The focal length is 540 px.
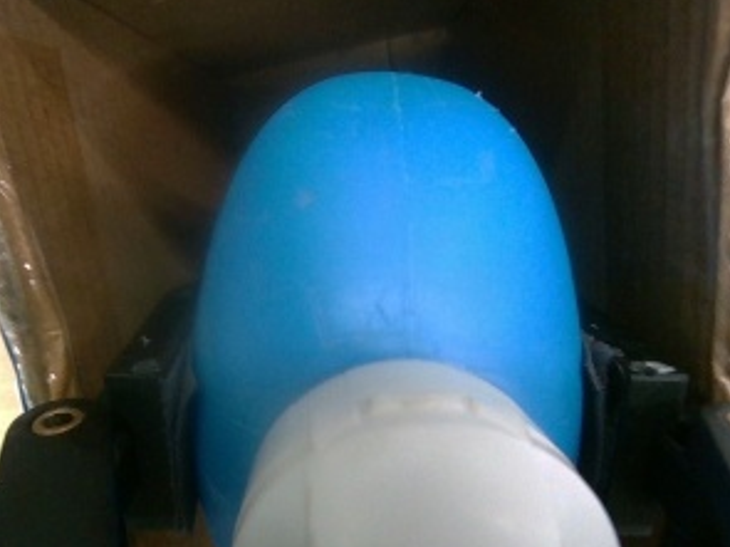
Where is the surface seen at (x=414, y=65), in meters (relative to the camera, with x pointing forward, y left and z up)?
(0.212, -0.019, 0.081)

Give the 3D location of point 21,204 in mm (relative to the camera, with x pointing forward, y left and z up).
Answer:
(72, 49, 10)

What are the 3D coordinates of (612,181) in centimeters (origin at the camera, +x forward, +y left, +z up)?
(9.5, -4.1, 1.5)

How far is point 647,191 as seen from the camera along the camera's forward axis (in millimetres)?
84

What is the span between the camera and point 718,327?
73 millimetres

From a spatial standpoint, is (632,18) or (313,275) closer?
(313,275)

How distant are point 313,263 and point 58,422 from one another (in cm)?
3.8

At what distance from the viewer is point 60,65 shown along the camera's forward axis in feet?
0.29

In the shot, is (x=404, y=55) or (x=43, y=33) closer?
(x=43, y=33)

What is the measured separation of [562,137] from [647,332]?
0.155 ft

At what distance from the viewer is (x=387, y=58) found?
21.0 cm

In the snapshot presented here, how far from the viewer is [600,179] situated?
0.10 metres

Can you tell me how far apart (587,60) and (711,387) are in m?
0.06

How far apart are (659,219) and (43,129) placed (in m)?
0.09

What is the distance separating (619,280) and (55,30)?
0.327ft

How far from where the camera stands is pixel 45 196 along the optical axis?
0.08m

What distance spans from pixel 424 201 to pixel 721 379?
0.132 ft

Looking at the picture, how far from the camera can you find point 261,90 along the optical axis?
0.674 ft

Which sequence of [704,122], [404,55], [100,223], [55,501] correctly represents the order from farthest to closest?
[404,55]
[100,223]
[704,122]
[55,501]

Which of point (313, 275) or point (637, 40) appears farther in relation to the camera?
point (637, 40)

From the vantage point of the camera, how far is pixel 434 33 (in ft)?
0.68

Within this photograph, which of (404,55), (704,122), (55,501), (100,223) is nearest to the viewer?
(55,501)

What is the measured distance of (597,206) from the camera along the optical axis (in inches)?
3.98
